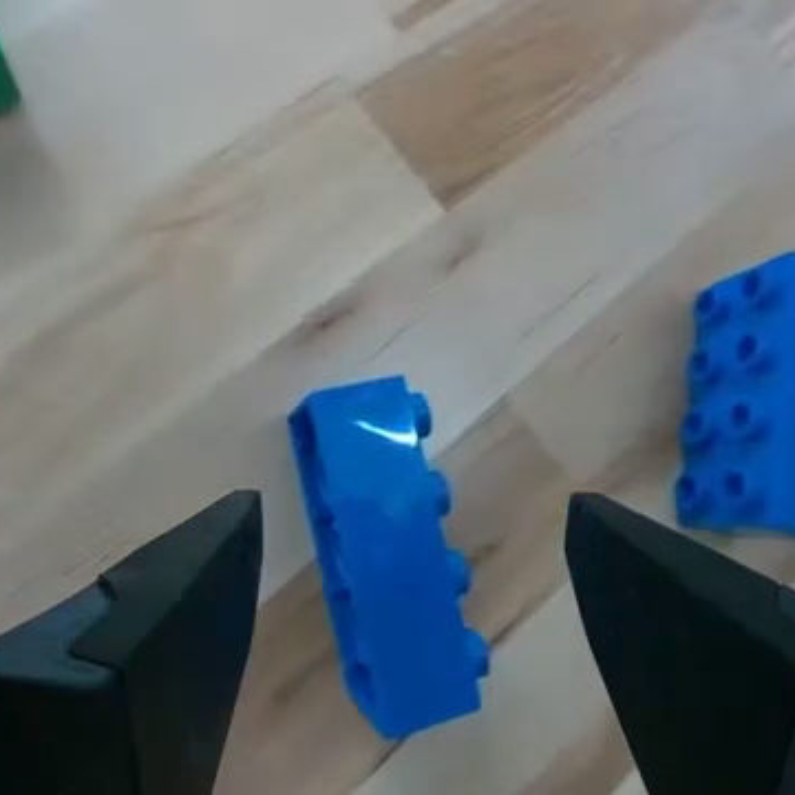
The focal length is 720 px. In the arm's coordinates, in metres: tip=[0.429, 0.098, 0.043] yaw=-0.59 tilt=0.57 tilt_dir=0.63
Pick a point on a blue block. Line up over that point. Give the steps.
Blue block: at (389, 557)
Going straight down, the gripper lands at: (390, 530)
Offset right in the picture ≈ 0.000 m
Offset up in the picture ≈ -0.005 m
Picture right, in the arm's axes = (cos(yaw), sin(yaw)) = (cos(-0.59), sin(-0.59)) = (0.831, -0.556)
Picture up, in the arm's axes = (-sin(yaw), cos(yaw)) = (0.556, 0.831)
Move = offset right × picture right + offset up × picture up = 0.000 × (0.831, -0.556) + (-0.005) × (0.556, 0.831) = (-0.003, -0.004) m
Target = tip + move = (0.429, 0.098) + (-0.003, -0.004) = (0.426, 0.094) m
Length of the move = √((-0.003)² + (-0.004)²) = 0.005 m
Lined up before the move (within 0.02 m)? 0.005 < 0.02, so yes
